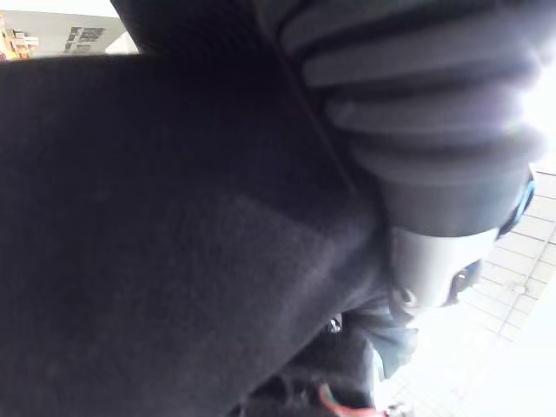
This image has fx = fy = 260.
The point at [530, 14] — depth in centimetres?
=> 4 centimetres
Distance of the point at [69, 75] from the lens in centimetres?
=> 6 centimetres
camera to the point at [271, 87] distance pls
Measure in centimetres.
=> 7 centimetres
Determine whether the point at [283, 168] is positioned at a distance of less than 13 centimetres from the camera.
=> Yes
